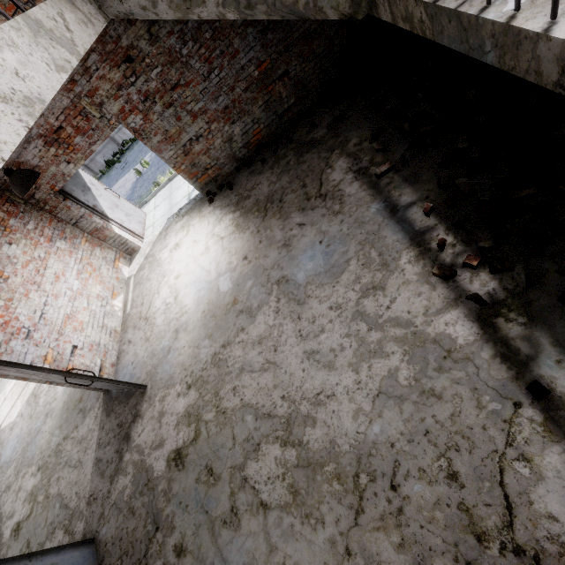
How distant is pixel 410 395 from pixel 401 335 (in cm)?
61

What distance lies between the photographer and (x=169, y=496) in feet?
12.7

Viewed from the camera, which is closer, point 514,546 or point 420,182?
point 514,546

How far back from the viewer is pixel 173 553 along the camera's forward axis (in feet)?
11.5

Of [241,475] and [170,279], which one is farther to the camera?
[170,279]

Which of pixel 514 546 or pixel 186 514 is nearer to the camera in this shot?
pixel 514 546

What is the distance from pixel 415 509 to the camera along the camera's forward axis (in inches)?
96.0

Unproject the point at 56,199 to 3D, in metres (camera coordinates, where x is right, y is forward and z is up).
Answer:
(-5.11, 6.39, 1.89)

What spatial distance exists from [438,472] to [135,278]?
7.29 meters

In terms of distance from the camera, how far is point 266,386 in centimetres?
378

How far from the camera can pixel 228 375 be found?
166 inches

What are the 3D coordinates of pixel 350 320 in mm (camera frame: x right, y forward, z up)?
(842, 3521, -479)

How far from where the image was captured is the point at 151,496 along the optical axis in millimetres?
4047

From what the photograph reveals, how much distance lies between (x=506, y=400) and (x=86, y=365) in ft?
21.6

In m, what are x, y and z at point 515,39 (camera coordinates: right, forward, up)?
(1.52, 1.85, 1.59)

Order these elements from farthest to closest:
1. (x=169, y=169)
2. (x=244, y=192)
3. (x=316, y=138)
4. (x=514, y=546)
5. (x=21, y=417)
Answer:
(x=169, y=169)
(x=21, y=417)
(x=244, y=192)
(x=316, y=138)
(x=514, y=546)

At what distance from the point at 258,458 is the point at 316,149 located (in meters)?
5.16

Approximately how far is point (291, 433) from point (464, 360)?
2.02 meters

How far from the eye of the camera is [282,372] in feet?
12.3

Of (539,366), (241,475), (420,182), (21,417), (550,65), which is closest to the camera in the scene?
(550,65)

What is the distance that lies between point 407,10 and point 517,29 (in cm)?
144

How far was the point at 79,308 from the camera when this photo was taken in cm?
602

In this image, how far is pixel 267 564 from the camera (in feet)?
9.45
